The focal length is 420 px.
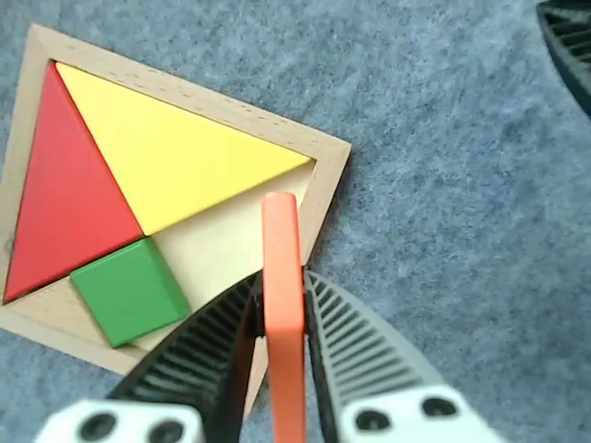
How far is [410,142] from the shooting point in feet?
0.496

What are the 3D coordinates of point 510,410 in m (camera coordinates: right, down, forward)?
(0.088, 0.077, 0.171)

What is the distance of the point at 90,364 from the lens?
0.187m

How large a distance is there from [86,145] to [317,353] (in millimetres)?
117

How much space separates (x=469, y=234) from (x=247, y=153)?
3.45 inches

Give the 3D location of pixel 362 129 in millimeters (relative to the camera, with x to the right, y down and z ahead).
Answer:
(24, -34, 152)

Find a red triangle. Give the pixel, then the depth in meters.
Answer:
(64,194), 0.159 meters

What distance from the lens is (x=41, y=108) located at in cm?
15.2

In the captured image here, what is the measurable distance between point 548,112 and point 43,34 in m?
0.178

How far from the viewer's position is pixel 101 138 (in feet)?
0.499

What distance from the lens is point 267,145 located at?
147 mm

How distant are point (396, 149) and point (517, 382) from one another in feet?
0.346

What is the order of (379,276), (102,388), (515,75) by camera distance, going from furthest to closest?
1. (102,388)
2. (379,276)
3. (515,75)

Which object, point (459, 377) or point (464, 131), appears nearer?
point (464, 131)

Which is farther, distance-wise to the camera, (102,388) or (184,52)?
(102,388)

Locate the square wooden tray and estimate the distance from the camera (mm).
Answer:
(331, 175), 148 mm

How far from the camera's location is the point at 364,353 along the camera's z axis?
9.0 cm

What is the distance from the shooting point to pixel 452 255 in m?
0.159

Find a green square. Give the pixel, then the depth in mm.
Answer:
[129,288], 164 mm

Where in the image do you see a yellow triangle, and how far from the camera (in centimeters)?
[175, 152], 15.1 centimeters

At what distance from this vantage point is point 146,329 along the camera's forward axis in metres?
0.168
